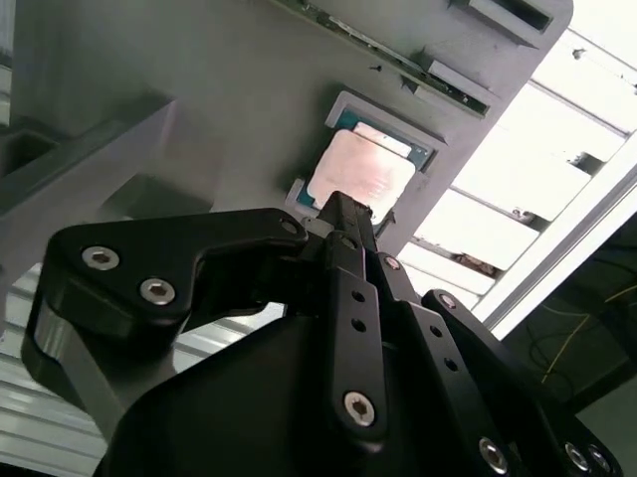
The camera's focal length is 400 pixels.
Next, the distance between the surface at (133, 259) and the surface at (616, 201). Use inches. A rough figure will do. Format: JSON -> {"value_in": 10}
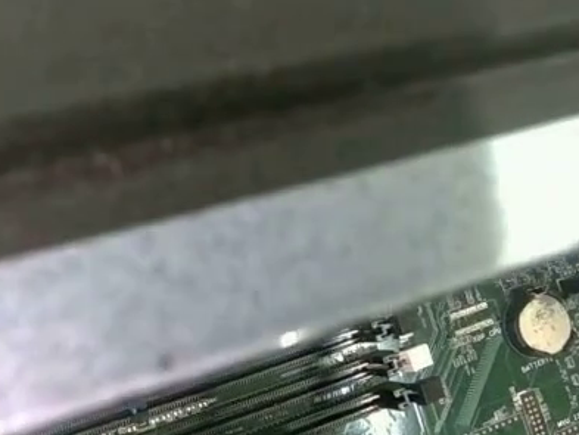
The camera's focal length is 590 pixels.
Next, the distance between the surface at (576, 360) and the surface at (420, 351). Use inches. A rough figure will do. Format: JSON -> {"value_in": 3}
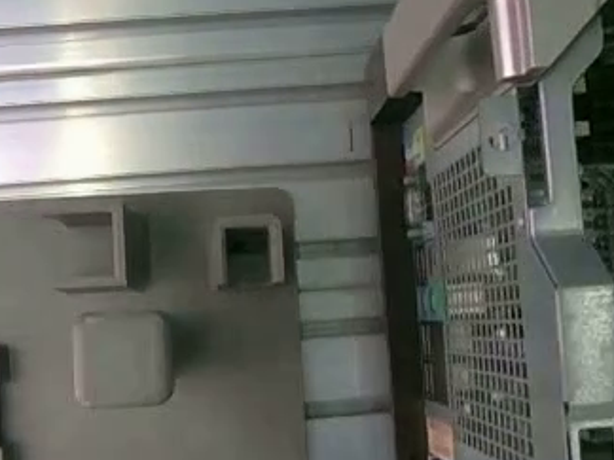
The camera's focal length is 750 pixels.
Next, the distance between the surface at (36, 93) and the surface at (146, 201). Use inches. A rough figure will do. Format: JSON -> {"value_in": 3}
